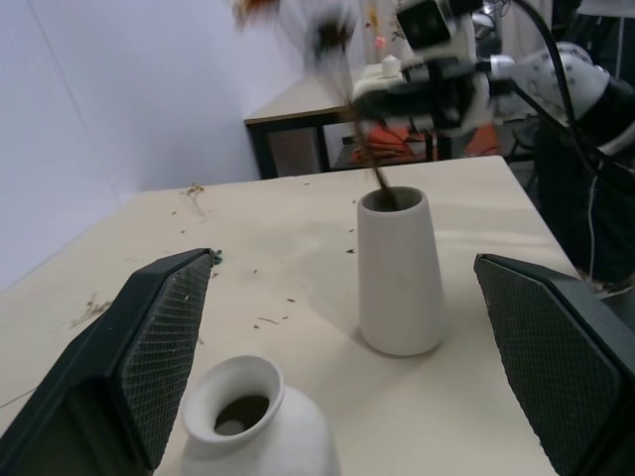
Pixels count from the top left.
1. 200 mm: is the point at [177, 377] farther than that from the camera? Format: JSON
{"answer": false}
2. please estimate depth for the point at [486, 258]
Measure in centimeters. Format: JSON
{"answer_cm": 10.4}
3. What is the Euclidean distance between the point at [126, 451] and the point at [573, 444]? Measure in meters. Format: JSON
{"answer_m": 0.075}
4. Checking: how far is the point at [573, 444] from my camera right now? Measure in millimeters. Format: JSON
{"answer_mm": 66}
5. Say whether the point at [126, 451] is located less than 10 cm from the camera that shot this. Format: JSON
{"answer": true}
